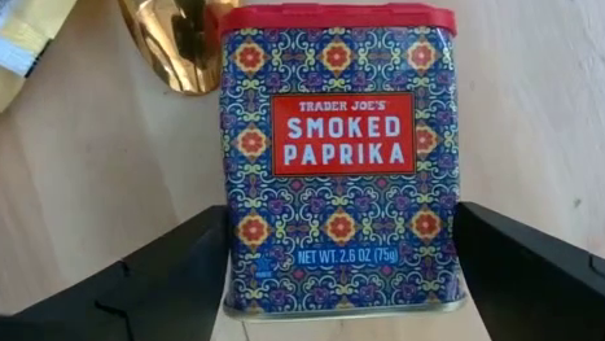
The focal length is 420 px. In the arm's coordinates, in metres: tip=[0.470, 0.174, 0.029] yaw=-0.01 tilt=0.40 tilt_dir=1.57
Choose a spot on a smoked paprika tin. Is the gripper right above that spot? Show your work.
Smoked paprika tin: pixel (340, 171)
Going straight down, the gripper lands at: (353, 227)
Offset right in the picture ≈ -0.004 m
Offset up in the picture ≈ 0.014 m
Picture right, in the arm's axes = (cos(yaw), sin(yaw)) = (cos(-0.01), sin(-0.01)) = (1.000, -0.010)
Picture up, in the arm's axes = (-sin(yaw), cos(yaw)) = (0.010, 1.000)
Move = offset right × picture right + offset up × picture up = -0.004 × (1.000, -0.010) + 0.014 × (0.010, 1.000) = (-0.004, 0.014) m
Target = tip + move = (0.470, 0.174) + (-0.004, 0.014) = (0.466, 0.188) m
Distance to move = √((-0.004)² + 0.014²) = 0.015 m
Lined up (within 0.02 m)? 0.015 < 0.02, so yes
